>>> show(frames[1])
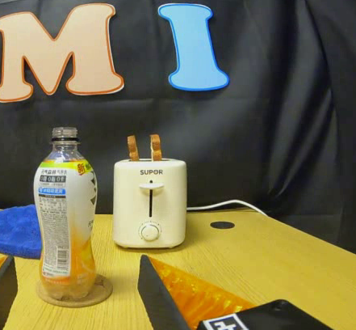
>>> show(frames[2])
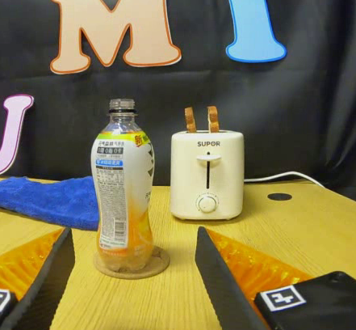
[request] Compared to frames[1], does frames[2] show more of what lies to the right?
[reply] no
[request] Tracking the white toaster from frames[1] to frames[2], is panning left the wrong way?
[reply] yes
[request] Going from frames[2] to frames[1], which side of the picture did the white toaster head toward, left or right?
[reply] left
